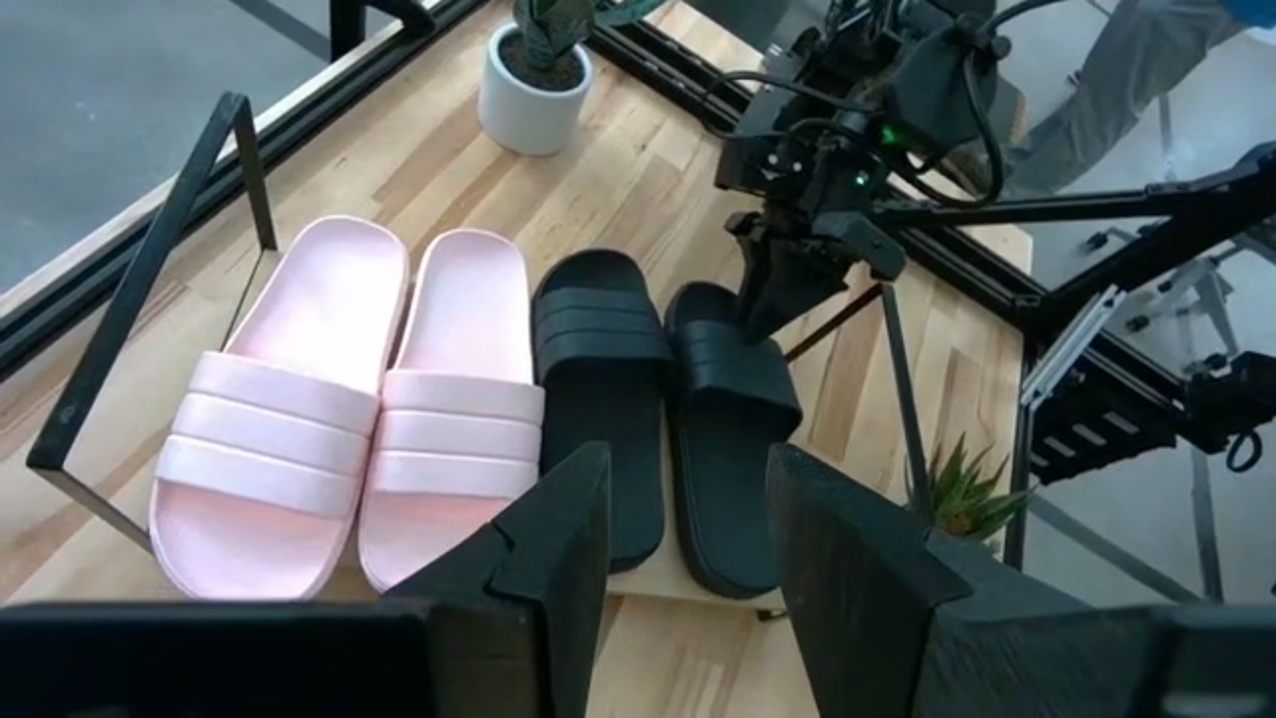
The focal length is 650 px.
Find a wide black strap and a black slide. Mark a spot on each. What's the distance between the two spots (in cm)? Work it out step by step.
Wide black strap: pixel (595, 326), depth ≈ 43.9 cm
Black slide: pixel (732, 405), depth ≈ 45.8 cm
Difference across the image ≈ 11.1 cm
Depth difference = 45.8 − 43.9 = 1.9 cm
Total distance = √(difference across the image² + depth difference²) = √(11.1² + 1.9²) = 11.3 cm
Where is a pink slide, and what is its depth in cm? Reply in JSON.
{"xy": [264, 457], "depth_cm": 33.2}
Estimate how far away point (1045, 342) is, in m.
0.764
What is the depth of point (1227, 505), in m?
2.299
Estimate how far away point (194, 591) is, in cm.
31.9
